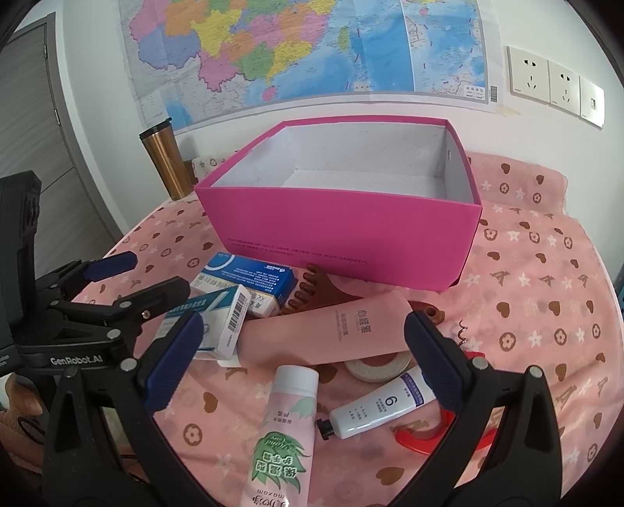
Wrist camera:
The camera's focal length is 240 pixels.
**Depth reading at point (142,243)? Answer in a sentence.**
It's about 39.6 centimetres away.

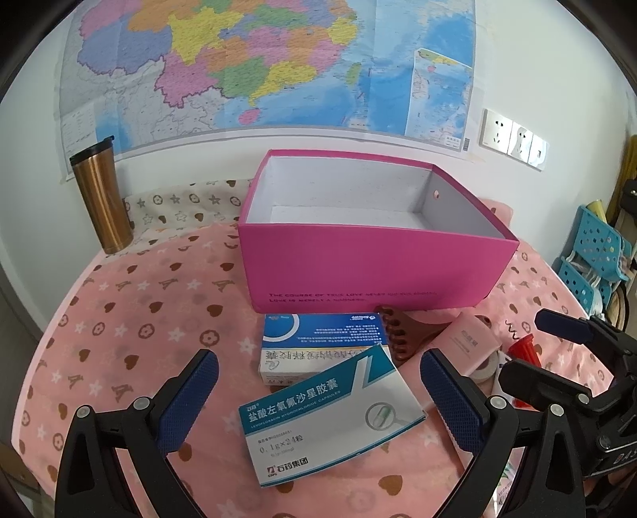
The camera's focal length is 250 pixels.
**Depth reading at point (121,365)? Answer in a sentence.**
It's about 17.6 centimetres away.

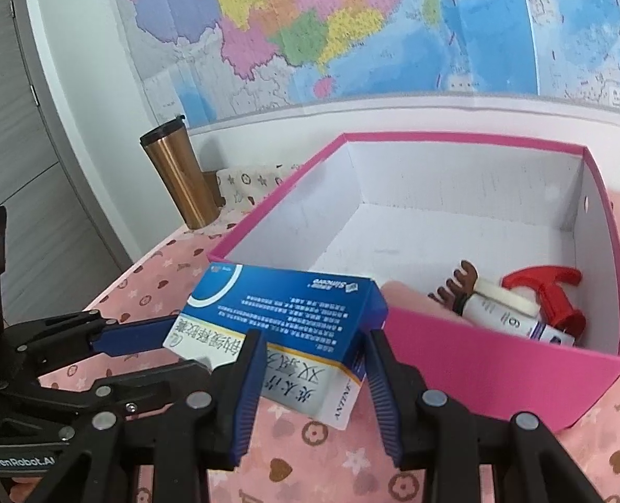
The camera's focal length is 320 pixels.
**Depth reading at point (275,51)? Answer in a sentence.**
It's about 39.8 centimetres away.

